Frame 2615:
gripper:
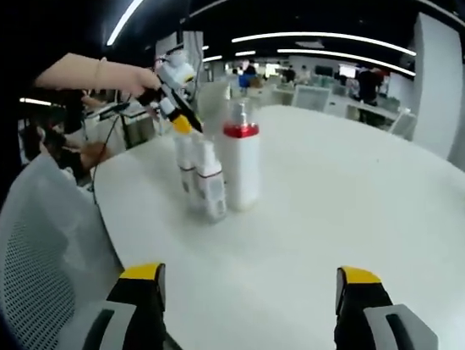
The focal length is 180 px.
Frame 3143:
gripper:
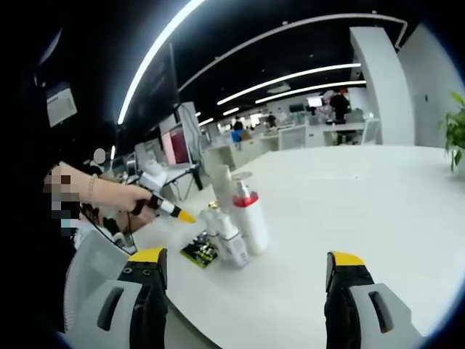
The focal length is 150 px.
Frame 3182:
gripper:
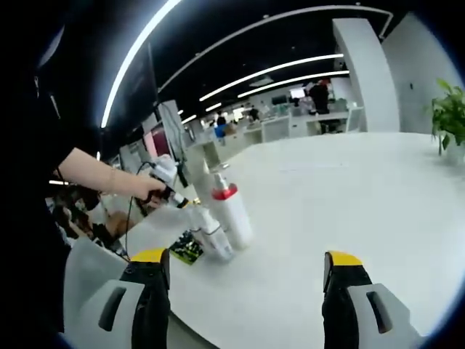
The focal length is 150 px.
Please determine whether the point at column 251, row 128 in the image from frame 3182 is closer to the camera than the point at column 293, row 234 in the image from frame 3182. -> No
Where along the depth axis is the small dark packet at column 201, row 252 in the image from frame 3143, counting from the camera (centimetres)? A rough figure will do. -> 32
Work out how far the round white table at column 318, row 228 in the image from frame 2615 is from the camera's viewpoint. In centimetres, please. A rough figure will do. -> 22
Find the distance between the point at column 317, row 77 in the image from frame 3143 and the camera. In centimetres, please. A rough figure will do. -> 406
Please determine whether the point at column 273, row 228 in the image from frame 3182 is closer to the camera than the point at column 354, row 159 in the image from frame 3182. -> Yes
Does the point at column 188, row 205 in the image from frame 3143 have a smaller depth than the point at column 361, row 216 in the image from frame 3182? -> No
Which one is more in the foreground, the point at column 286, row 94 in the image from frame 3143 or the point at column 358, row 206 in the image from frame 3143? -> point at column 358, row 206 in the image from frame 3143
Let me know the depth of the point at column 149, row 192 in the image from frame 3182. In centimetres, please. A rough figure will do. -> 37
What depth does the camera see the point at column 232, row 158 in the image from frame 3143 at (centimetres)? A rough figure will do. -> 339
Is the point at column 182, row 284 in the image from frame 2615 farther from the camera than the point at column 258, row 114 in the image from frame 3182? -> No
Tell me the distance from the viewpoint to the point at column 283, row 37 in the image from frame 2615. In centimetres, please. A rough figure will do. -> 367
